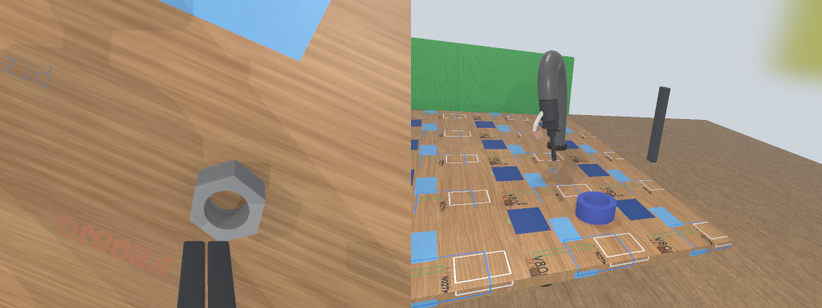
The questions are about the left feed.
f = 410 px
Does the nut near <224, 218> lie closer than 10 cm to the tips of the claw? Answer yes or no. yes
